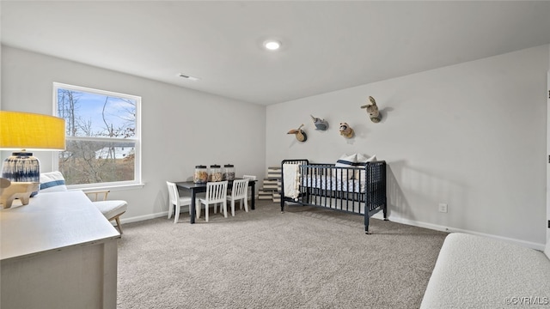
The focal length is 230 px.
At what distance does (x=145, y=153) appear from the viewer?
11.6 ft

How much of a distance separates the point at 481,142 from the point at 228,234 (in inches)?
130

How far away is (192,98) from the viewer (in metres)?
4.08

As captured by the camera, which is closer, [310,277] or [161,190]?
[310,277]

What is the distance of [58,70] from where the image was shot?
2814 mm

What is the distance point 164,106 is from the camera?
148 inches

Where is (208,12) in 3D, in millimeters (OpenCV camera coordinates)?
(-546, -1165, 1895)

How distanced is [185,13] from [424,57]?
8.65 ft

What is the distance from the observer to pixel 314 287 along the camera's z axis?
69.2 inches

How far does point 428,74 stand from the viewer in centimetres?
317

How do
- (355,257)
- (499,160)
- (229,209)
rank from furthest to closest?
(229,209), (499,160), (355,257)

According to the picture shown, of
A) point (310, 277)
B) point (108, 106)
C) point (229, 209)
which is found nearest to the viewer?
point (310, 277)

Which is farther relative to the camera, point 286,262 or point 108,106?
point 108,106

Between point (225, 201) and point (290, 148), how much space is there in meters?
1.90

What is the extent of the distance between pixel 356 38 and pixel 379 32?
0.21 metres

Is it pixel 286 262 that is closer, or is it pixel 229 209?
pixel 286 262

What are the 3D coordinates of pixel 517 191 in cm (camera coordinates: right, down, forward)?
(272, 42, 259)

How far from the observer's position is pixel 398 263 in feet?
6.98

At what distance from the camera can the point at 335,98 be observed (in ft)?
13.7

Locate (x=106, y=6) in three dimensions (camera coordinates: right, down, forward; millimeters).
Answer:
(-1329, -1167, 1820)

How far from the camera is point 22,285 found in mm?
713

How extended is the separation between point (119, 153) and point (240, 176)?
2196 millimetres

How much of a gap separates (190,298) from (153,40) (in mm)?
2372
